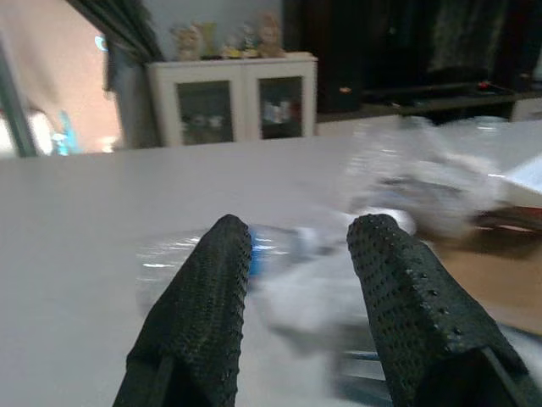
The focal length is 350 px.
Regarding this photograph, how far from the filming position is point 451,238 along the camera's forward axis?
0.305m

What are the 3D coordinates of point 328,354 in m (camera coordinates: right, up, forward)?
(0.031, -0.089, 0.199)

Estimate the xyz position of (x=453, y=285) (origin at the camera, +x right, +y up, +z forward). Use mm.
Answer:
(34, -16, 65)

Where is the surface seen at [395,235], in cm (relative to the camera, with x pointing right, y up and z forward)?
(2.8, -0.8, 8.0)

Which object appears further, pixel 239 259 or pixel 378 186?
pixel 378 186

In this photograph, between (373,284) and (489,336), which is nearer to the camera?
(489,336)

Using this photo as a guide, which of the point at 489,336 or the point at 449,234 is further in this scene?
the point at 449,234

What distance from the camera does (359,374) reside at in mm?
182

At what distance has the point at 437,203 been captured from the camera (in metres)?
0.294

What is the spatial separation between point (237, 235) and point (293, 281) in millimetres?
174

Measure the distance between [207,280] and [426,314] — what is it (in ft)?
0.135

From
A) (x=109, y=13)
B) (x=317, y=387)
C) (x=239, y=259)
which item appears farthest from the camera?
(x=109, y=13)

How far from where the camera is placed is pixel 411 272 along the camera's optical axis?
2.66 inches

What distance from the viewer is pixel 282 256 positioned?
279 mm

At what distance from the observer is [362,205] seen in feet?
1.035

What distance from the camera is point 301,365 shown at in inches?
7.78

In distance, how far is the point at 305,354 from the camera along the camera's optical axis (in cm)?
20.4

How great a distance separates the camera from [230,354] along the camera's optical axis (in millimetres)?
65

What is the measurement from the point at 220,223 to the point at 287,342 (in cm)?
14.7

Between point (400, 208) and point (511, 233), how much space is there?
10.8 cm

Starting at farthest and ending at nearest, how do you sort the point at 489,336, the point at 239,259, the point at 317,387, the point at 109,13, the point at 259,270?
the point at 109,13 → the point at 259,270 → the point at 317,387 → the point at 239,259 → the point at 489,336

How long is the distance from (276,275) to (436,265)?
0.199 m

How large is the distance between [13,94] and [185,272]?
1.659 metres
